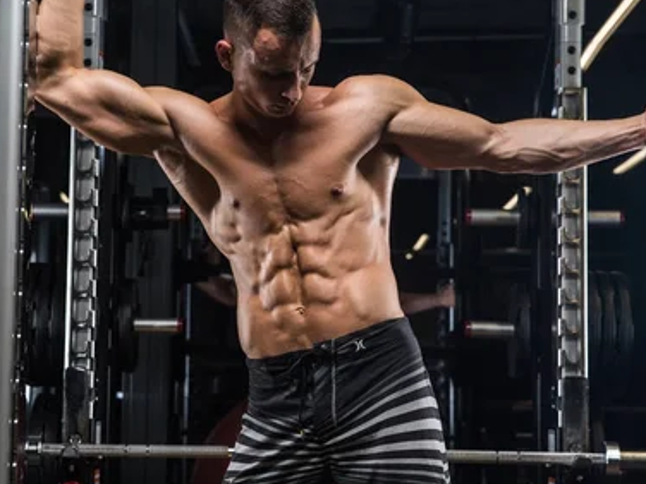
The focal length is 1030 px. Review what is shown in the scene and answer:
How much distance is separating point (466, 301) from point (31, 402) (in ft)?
4.82

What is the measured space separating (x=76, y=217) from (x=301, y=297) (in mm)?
1080

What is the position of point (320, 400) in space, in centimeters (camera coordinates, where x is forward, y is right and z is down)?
(182, 0, 28)

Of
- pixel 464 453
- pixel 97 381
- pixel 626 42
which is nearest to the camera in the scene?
pixel 464 453

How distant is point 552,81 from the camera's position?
2.95 metres

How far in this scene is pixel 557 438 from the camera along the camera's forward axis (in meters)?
2.72

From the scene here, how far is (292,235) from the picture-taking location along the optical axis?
1883 millimetres

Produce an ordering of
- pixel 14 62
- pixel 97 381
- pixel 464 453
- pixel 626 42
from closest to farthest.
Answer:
pixel 14 62, pixel 464 453, pixel 97 381, pixel 626 42

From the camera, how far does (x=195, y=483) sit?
2.99m

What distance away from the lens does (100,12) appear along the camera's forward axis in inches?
108

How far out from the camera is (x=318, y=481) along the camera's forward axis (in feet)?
6.10

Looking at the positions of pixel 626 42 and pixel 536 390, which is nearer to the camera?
pixel 536 390

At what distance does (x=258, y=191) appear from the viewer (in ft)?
6.19

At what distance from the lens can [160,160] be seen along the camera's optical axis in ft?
6.50

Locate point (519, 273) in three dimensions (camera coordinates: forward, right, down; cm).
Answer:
(414, 78, 13)

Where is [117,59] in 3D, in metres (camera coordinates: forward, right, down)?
(3.98, -0.79, -0.71)

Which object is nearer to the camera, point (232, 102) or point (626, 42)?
point (232, 102)

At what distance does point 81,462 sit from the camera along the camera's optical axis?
8.42 ft

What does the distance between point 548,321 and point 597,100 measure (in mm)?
2560

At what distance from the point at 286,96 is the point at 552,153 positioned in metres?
0.52

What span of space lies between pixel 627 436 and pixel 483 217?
183cm

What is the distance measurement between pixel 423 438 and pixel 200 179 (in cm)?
64
